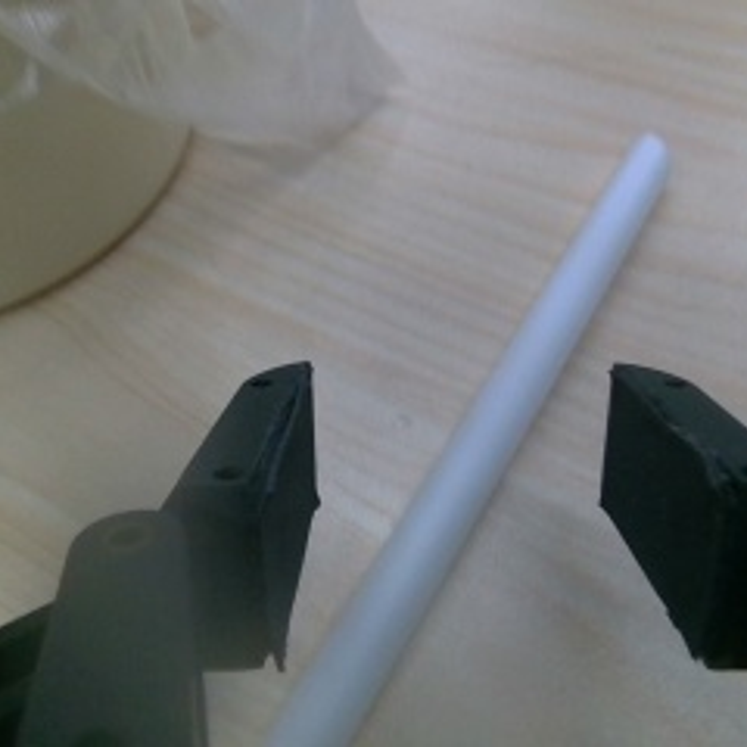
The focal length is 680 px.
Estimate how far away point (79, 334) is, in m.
0.159
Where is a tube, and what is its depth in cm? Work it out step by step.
Location: (524, 365)
Edge pixels: (453, 435), (506, 467)
Span in the image = sqrt((506 - 453)^2 + (467 - 435)^2) = 62 px
Physical span ≈ 1.2 cm
Depth = focal length * physical span / span in the image = 680 * 1.2 / 62 = 13.2 cm
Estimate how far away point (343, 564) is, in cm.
12.9
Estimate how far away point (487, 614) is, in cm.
12.4
